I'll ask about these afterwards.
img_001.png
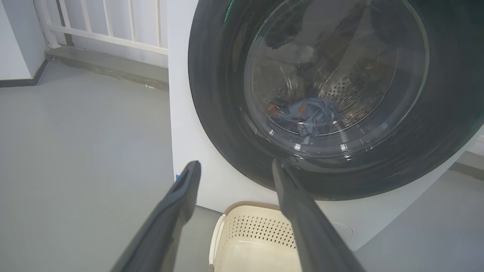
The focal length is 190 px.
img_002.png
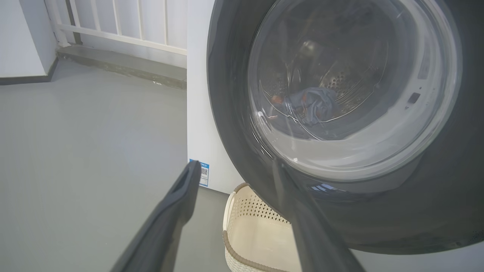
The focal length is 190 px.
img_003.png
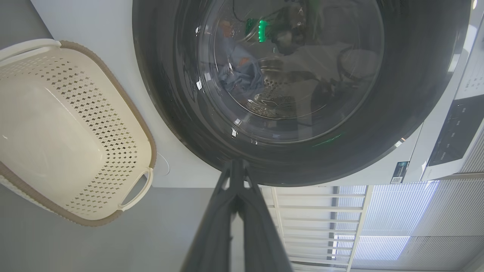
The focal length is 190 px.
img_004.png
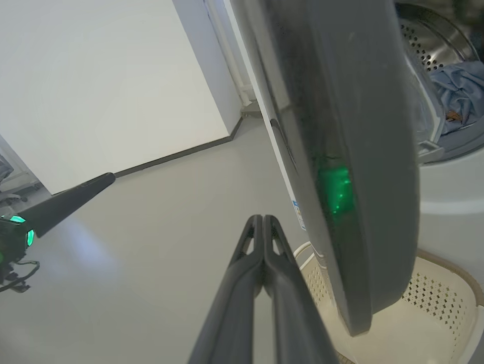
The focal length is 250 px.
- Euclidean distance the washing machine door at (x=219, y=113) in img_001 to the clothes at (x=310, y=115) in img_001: 214 mm
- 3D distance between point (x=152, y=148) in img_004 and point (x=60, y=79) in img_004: 736 mm
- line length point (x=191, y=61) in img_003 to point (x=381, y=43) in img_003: 280 mm
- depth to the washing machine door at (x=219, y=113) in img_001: 339 mm
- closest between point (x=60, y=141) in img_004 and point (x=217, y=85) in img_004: point (x=217, y=85) in img_004
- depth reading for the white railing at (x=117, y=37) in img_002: 1066 mm
